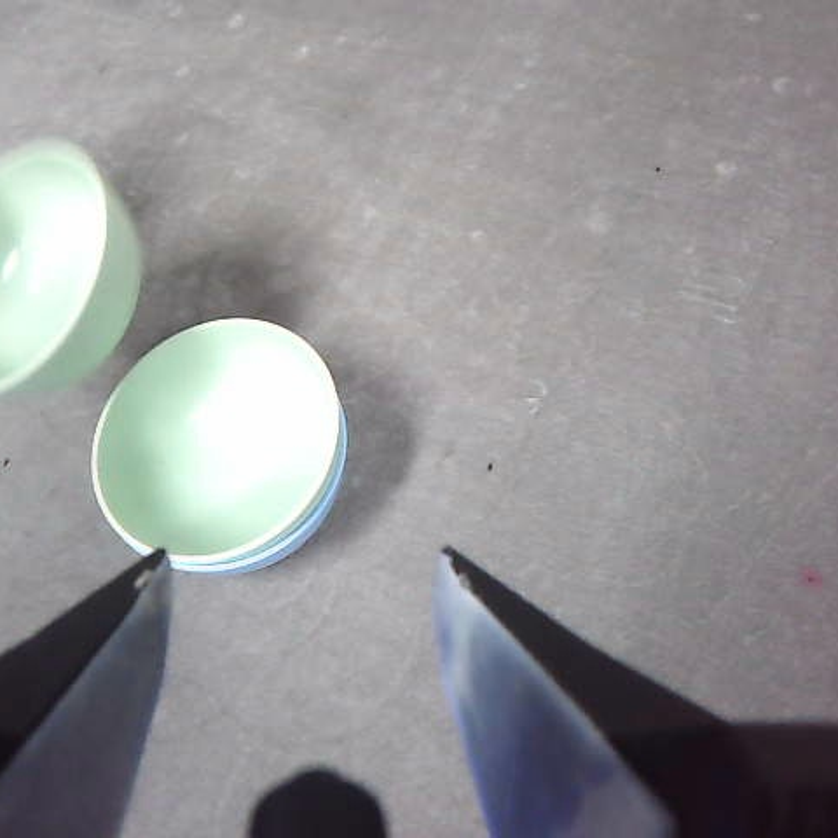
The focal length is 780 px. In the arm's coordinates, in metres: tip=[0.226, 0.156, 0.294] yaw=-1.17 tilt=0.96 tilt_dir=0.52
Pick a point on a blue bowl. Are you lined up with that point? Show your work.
Blue bowl: pixel (323, 494)
Going straight down, the gripper lands at: (397, 799)
Gap right in the picture ≈ -0.026 m
Gap up in the picture ≈ 0.131 m
Picture right, in the arm's axes = (cos(yaw), sin(yaw)) = (cos(-1.17), sin(-1.17)) = (0.390, -0.921)
Picture up, in the arm's axes = (-sin(yaw), cos(yaw)) = (0.921, 0.390)
Move = gap right × picture right + gap up × picture up = -0.026 × (0.390, -0.921) + 0.131 × (0.921, 0.390) = (0.111, 0.075) m
Goal = tip + move = (0.226, 0.156) + (0.111, 0.075) = (0.337, 0.231) m
Length of the move = √(0.111² + 0.075²) = 0.134 m
Lined up (within 0.02 m)? 0.134 ≥ 0.02, so no
